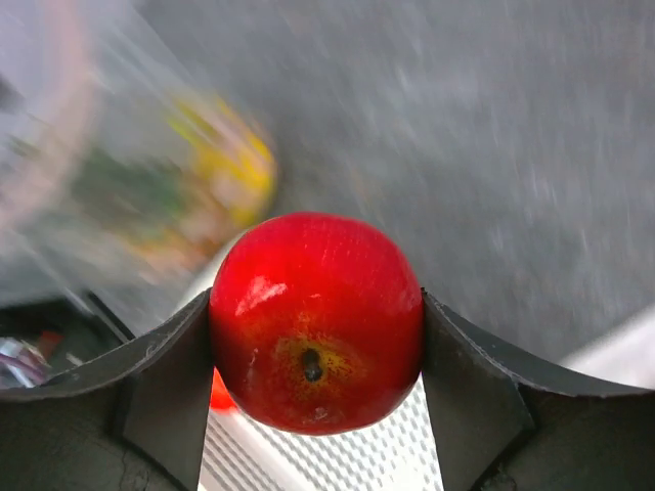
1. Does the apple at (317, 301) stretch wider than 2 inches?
Yes
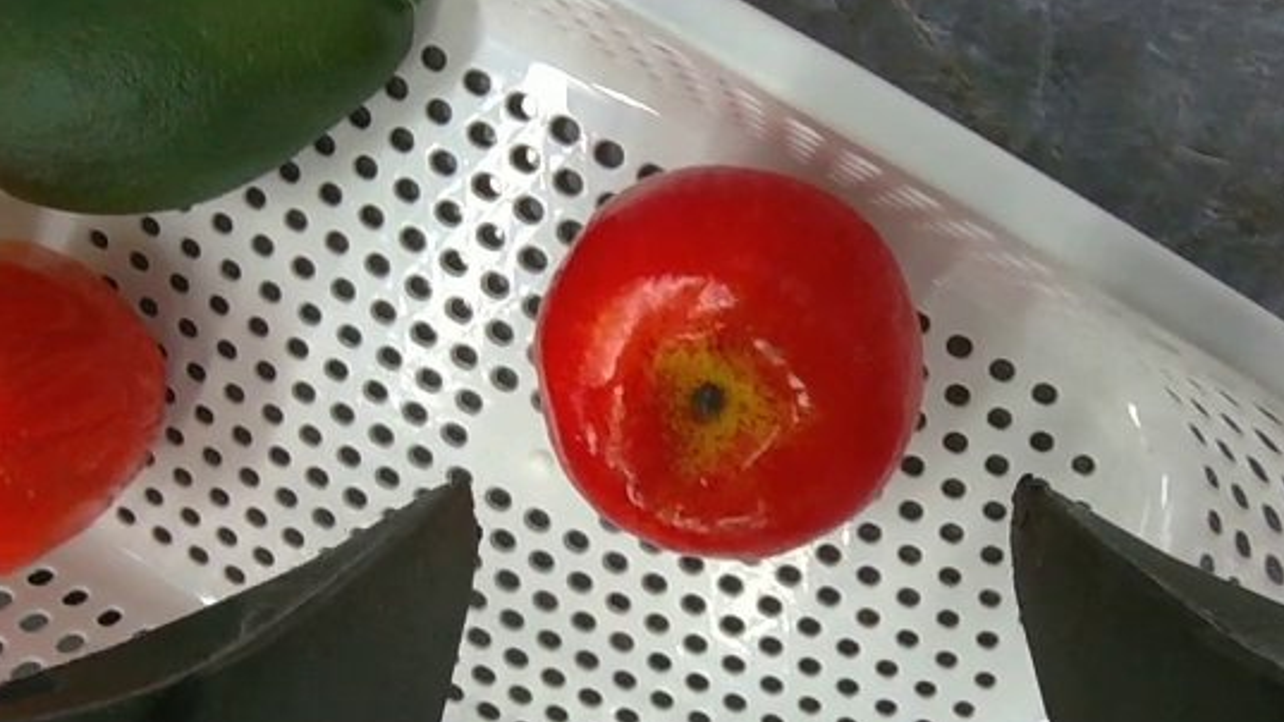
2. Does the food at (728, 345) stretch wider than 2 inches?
Yes
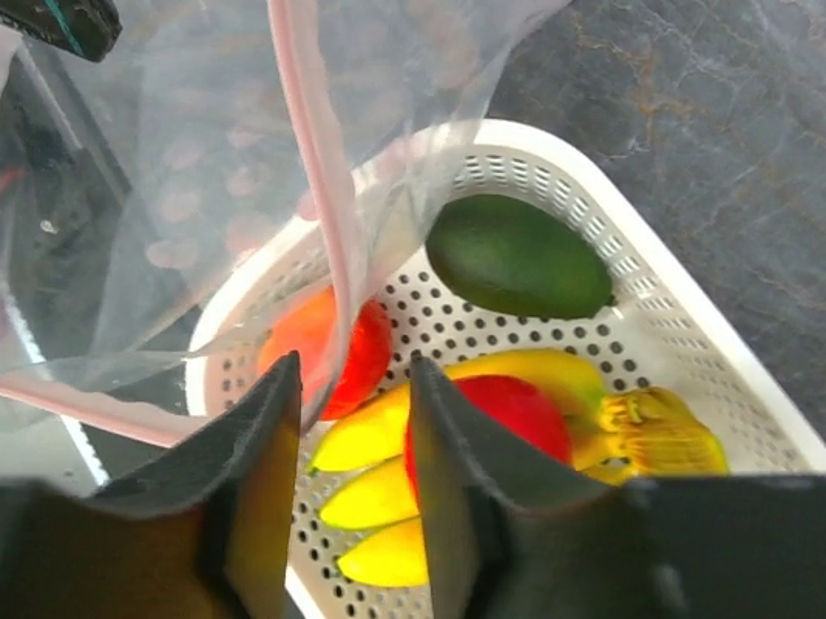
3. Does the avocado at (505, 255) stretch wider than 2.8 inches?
No
